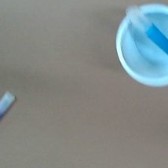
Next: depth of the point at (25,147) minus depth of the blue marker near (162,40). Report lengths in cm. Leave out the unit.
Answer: 19.0
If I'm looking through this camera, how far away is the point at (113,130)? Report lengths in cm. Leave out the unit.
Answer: 48.9
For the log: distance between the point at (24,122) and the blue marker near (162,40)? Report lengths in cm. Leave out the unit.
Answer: 28.3
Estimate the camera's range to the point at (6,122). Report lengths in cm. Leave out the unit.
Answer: 54.2
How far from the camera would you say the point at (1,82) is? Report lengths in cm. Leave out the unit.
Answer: 52.4
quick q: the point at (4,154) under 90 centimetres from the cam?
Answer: Yes
